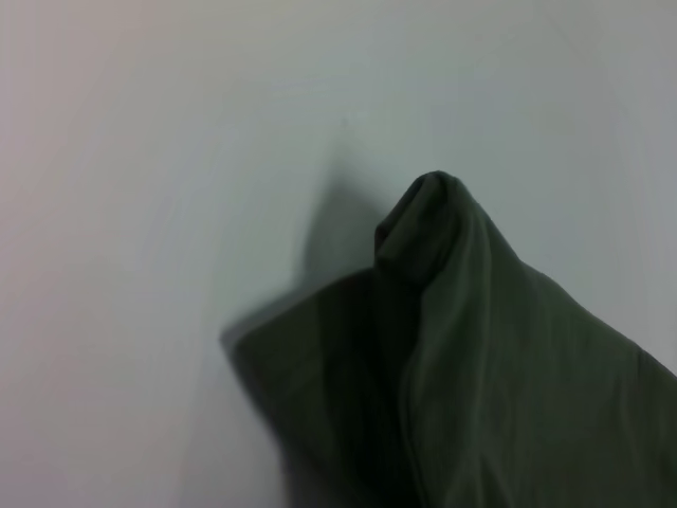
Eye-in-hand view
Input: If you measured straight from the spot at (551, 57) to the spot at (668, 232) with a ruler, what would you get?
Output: Best guess: 19.8 centimetres.
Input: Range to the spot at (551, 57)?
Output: Roughly 41.5 centimetres from the viewpoint.
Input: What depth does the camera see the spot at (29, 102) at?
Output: 15.1 centimetres from the camera.
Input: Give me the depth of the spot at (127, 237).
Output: Close to 16.6 centimetres.
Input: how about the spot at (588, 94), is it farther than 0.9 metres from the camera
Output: no
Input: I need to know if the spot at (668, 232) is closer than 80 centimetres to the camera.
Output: yes
